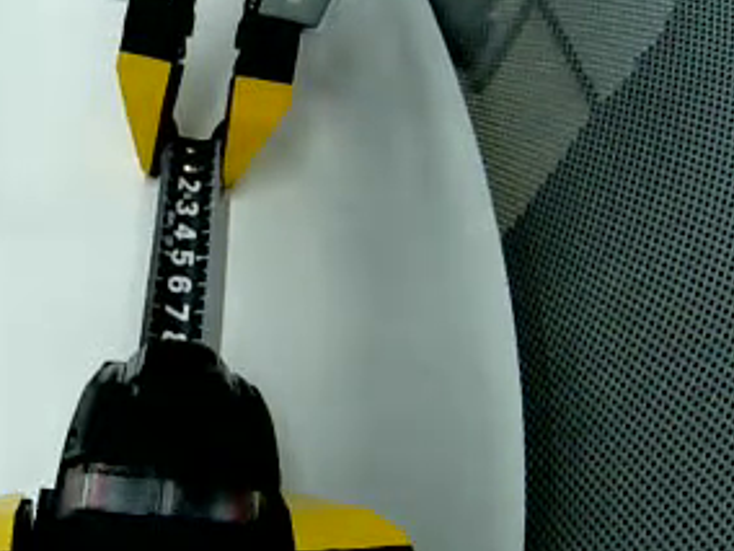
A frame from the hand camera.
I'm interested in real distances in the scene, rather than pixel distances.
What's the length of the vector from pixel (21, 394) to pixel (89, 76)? 5.6 in
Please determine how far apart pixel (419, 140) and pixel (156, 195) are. It comes to 4.9 in.
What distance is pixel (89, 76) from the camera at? Somewhere near 8.1 in.
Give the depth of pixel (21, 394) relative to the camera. About 5.8 in from the camera.
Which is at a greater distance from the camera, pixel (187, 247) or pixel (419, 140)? I think pixel (419, 140).
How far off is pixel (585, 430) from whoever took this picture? It's roughly 8.7 in from the lens.
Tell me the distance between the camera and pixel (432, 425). It's 7.8 in away.
